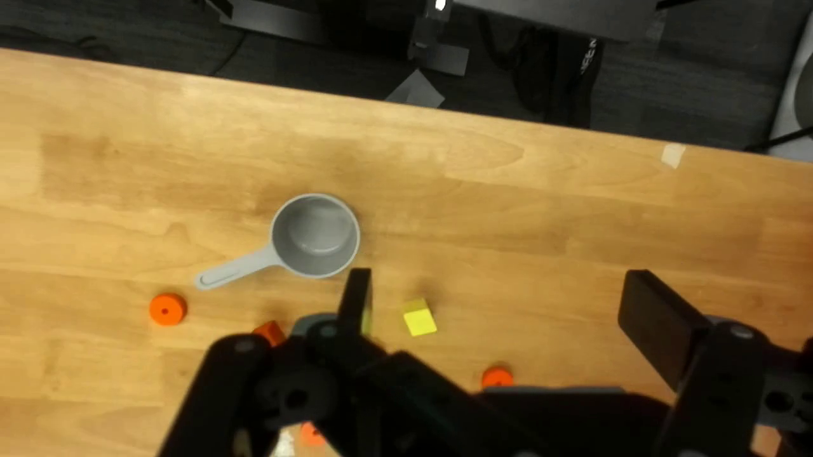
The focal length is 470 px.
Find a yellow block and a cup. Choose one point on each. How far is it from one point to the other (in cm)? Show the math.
Yellow block: at (419, 317), depth ~ 50.6 cm
Cup: at (315, 229), depth ~ 50.8 cm
Difference across the image ~ 14.8 cm
Depth difference = 50.8 - 50.6 = 0.2 cm
Total distance = sqrt(difference across the image**2 + depth difference**2) = sqrt(14.8**2 + 0.2**2) = 14.8 cm
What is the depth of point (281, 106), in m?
0.478
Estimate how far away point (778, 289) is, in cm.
57.8
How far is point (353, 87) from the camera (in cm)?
116.2
